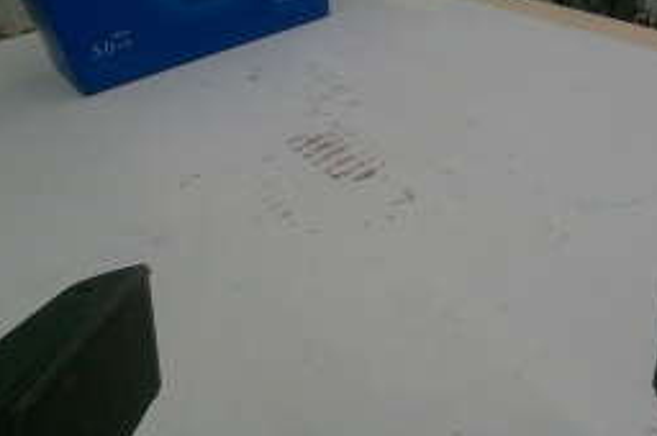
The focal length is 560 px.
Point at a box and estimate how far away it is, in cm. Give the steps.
Pixel: (168, 8)
Edges: (37, 21), (309, 21)
Span in pixels = 309 - 37 = 272 px
Actual span ~ 26.1 cm
Distance from the camera = focal length * actual span / span in pixels = 560 * 26.1 / 272 = 53.7 cm
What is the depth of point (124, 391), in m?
0.081
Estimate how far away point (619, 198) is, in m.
0.328
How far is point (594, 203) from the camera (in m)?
0.327
